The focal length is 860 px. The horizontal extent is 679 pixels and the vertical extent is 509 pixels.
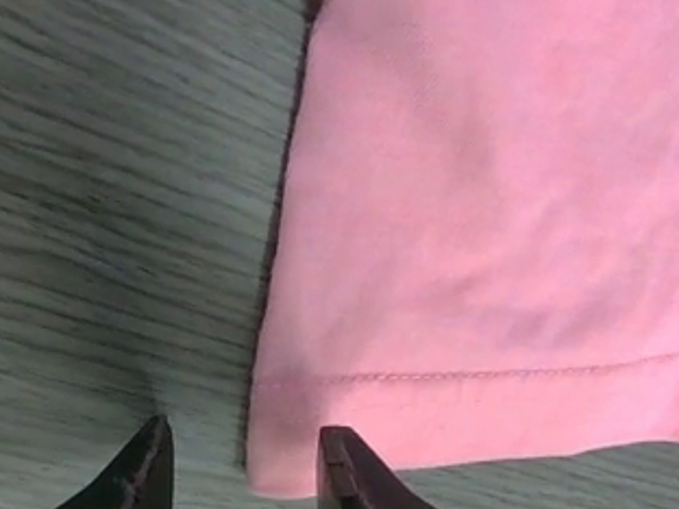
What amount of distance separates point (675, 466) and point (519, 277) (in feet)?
0.28

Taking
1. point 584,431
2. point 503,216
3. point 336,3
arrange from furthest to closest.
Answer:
point 584,431 → point 503,216 → point 336,3

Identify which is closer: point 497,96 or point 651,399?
point 497,96

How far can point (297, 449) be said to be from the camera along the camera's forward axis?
0.16 m

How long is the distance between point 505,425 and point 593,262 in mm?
38

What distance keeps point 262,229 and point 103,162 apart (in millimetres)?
28

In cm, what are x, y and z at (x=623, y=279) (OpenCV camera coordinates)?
(5.7, 0.5, 17.7)

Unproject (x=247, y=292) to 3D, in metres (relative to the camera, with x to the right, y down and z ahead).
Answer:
(-0.016, 0.007, 0.144)

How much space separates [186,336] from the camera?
0.469 ft

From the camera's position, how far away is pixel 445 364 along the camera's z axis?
16.7 cm

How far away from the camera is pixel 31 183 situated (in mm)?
122

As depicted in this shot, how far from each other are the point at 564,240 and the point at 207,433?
0.252 feet

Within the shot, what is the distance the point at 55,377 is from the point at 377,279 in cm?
5.8

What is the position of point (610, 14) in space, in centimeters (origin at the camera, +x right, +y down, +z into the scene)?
(4.4, -3.9, 14.8)

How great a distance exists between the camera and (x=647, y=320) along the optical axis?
0.18m

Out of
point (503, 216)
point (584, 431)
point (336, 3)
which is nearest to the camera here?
point (336, 3)

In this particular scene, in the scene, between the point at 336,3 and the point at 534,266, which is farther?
the point at 534,266

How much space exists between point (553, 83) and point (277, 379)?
0.07m

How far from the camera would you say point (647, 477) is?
0.698ft

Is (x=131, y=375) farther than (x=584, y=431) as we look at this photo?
No

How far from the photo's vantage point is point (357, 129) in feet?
0.45

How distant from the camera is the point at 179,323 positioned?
0.463 ft

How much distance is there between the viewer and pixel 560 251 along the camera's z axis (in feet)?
0.55
